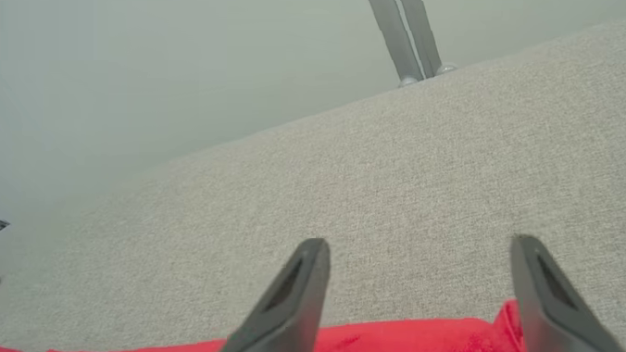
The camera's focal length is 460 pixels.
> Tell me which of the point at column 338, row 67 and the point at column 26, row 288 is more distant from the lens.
point at column 338, row 67
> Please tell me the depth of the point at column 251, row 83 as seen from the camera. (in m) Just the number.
0.829
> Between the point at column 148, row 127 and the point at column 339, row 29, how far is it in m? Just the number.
0.412
